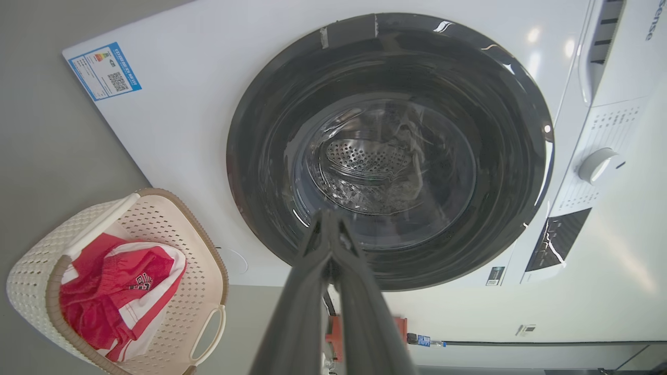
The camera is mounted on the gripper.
camera to the point at (188,77) distance pls
38.1cm

What is the direct line distance between the point at (188,77) and the point at (248,278)?
50.3cm

Range to the point at (155,357)?
47.5cm

